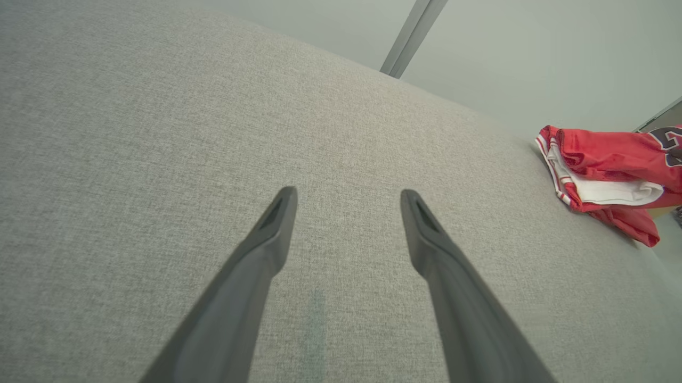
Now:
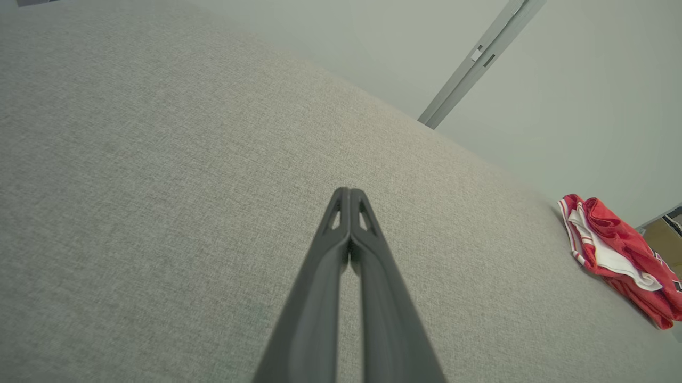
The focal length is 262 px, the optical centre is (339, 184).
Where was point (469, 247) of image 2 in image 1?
[443, 212]
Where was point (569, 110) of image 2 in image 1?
[540, 33]
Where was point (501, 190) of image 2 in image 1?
[474, 136]
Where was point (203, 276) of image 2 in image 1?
[101, 335]
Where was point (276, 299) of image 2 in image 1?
hidden
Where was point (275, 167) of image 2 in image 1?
[188, 165]
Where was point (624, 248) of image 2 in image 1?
[607, 173]
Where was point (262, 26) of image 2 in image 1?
out of view
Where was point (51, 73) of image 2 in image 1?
out of view
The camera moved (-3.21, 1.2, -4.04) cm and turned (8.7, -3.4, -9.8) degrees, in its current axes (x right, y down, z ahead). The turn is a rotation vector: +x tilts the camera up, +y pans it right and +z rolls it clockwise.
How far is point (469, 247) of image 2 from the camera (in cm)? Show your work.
Match in image 1: (443, 212)
Lens distortion: small
Corrected for the turn = (443, 212) rotated by (-8.7, 3.4, 9.8) degrees = (455, 274)
Parallax in y = 274 − 247 = 27 px
Pixels from centre = 274 − 184 = 90 px
Depth = (focal length × move down − pixels from centre × move ahead) / parallax = (262 × 1.2 − 90 × (-4.04)) / 27 = (314.4 − (-363.6)) / 27 = 678 / 27 = 25.1 cm
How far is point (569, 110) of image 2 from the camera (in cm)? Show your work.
Match in image 1: (540, 33)
Lens distortion: too large to triangulate
Estimated depth ≈ 61.2 cm
